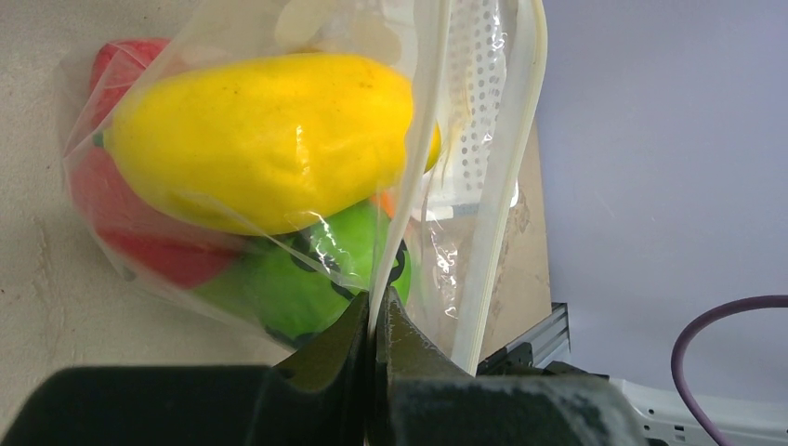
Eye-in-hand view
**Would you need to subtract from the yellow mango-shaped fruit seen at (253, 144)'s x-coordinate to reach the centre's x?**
no

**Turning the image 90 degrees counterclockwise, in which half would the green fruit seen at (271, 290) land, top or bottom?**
bottom

